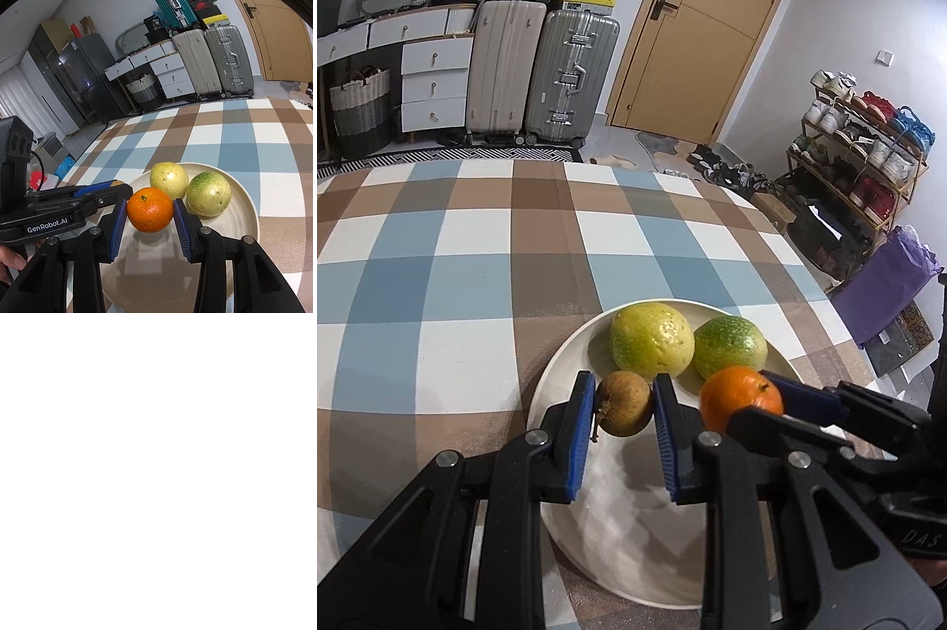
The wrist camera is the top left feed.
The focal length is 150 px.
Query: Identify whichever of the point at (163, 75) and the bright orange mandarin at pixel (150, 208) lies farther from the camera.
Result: the point at (163, 75)
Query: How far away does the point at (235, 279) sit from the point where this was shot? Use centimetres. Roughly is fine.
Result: approx. 5 cm
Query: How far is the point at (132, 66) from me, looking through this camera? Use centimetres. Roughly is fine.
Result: approx. 149 cm
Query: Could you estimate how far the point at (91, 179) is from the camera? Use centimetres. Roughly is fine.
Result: approx. 33 cm
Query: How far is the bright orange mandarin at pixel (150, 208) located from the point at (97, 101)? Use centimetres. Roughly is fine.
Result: approx. 236 cm
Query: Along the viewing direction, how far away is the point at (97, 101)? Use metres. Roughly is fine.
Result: approx. 2.09 m
